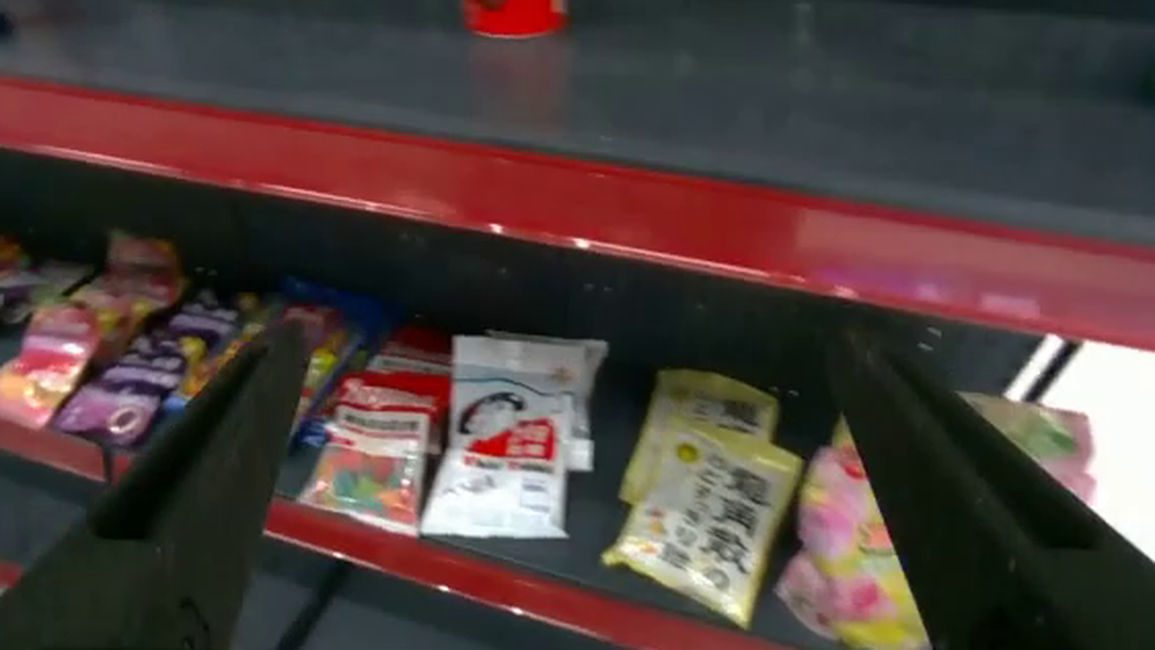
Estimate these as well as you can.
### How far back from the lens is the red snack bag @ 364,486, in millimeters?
roughly 649 millimeters

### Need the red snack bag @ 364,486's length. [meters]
roughly 0.154 meters

